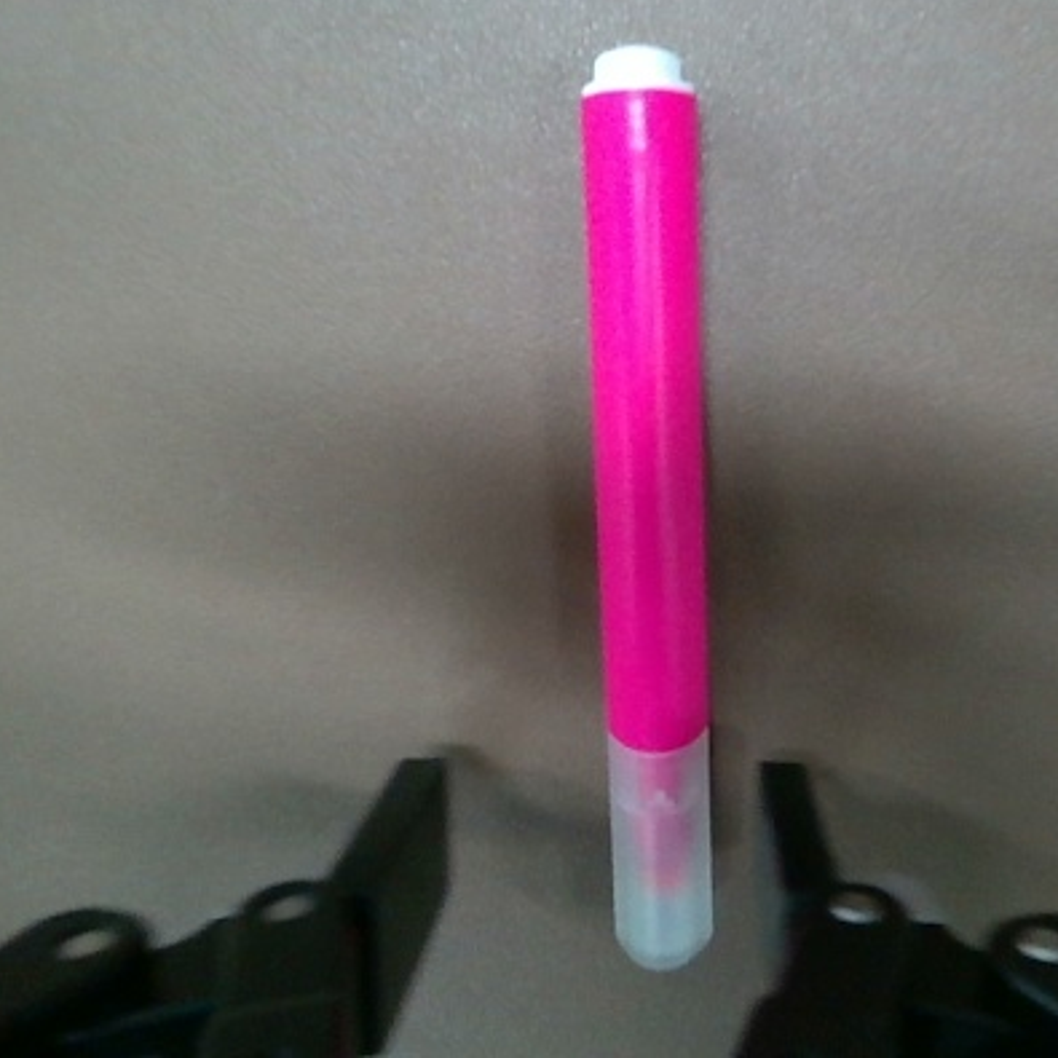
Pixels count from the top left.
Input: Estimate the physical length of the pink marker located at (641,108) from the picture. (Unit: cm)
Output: Roughly 12.9 cm.
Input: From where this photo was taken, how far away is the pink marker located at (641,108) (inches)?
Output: Roughly 4.8 in.
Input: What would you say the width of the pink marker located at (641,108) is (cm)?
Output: Roughly 1.4 cm.
